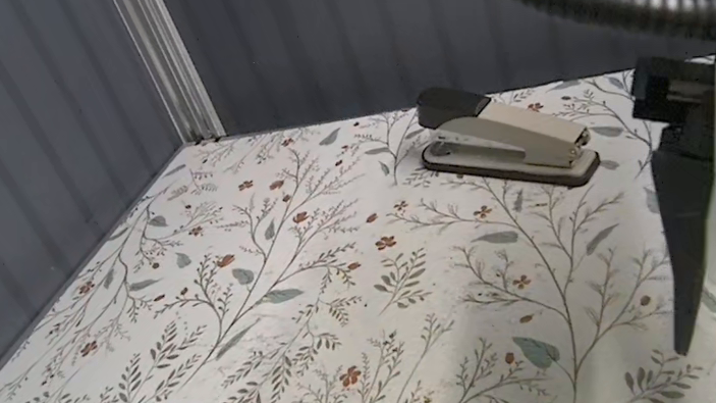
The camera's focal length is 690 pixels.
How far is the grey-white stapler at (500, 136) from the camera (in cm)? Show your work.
True size ≈ 13.8 cm
Opposite edges: (423, 127), (586, 146)
Size in the image = √((586 - 423)² + (146 - 127)²) = 164 px
Distance = focal length · true size / size in the image = 690 · 13.8 / 164 = 58.1 cm
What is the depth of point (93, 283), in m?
0.641
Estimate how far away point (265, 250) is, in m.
0.589
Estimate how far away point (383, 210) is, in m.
0.580
